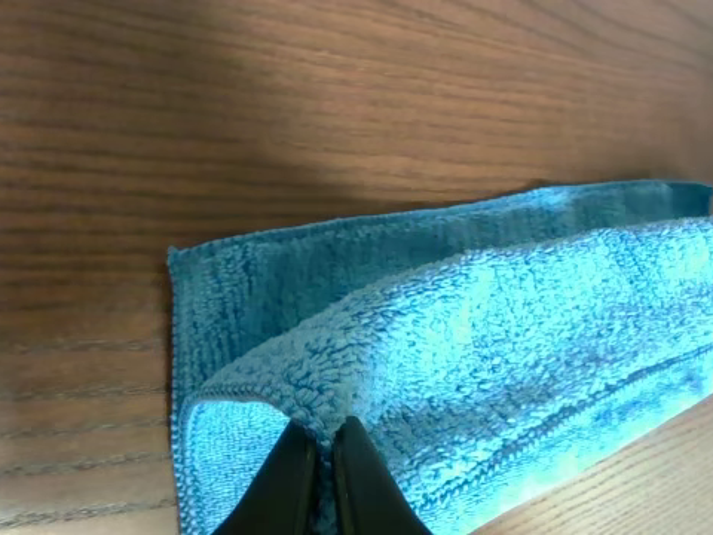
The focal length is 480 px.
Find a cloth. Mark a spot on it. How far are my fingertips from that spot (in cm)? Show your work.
Where the fingertips would meet: at (316, 439), depth: about 9.5 cm
Cloth: at (519, 324), depth: about 18.9 cm
Forward = object depth - fingertip depth = 18.9 - 9.5 = 9.4 cm
Right of the fingertips: about 7.9 cm
Down from the fingertips: about -1.2 cm
Distance = sqrt(forward^2 + right^2 + down^2) = sqrt(9.4^2 + 7.9^2 + (-1.2)^2) = 12.3 cm
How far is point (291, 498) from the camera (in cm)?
6.2
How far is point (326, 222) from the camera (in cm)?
16.4
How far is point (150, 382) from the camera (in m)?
0.14
